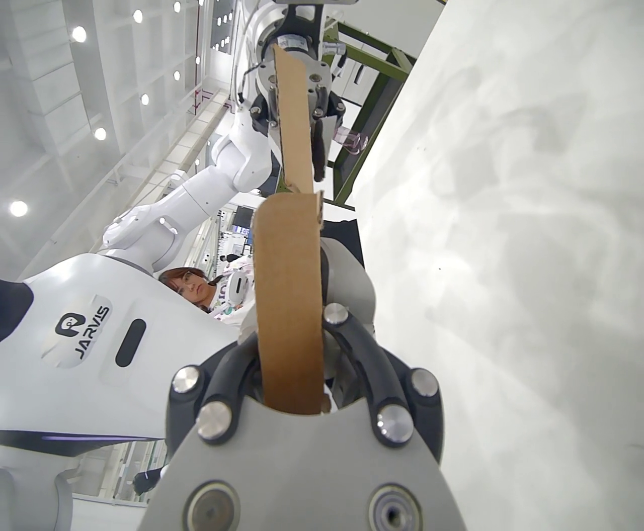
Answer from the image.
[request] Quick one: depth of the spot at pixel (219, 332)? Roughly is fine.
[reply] 45 centimetres
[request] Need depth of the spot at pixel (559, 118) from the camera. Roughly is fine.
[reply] 21 centimetres
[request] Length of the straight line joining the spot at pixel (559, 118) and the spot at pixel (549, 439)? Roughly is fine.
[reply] 28 centimetres
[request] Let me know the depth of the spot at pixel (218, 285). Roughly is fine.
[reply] 111 centimetres
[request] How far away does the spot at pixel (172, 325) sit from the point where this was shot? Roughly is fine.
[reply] 39 centimetres
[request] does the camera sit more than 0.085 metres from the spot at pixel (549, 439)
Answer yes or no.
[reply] Yes
